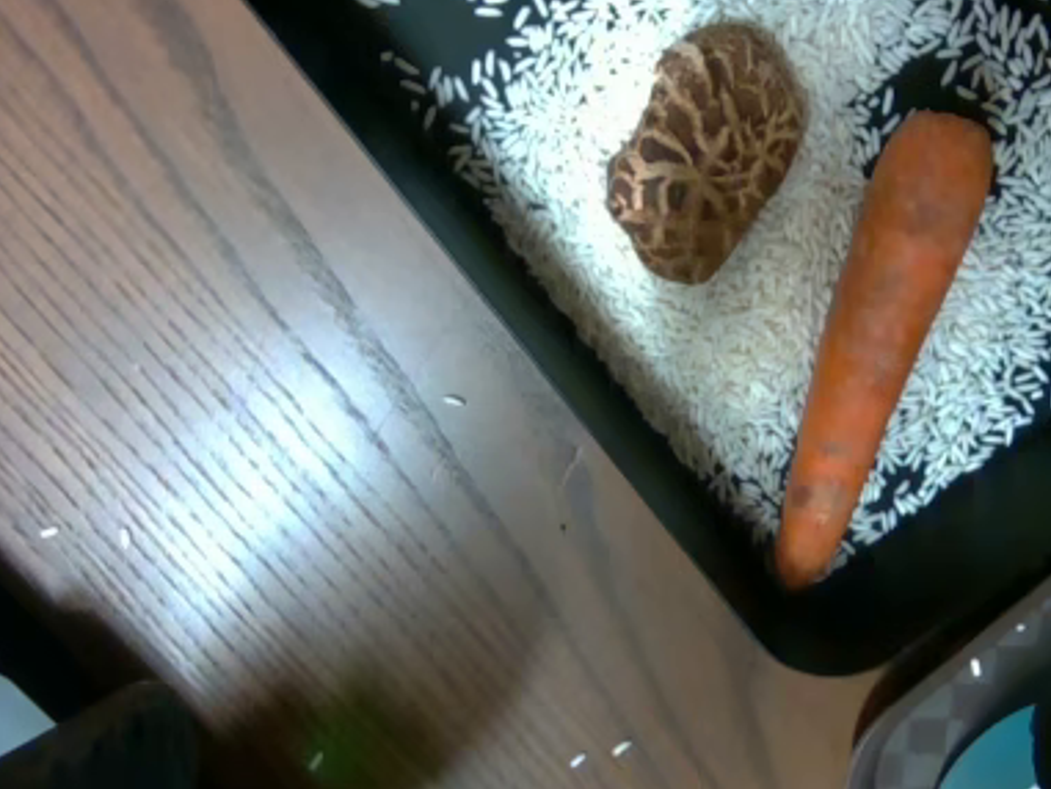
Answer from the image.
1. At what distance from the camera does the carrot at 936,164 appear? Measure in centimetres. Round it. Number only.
22
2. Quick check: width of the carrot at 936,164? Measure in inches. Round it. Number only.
1
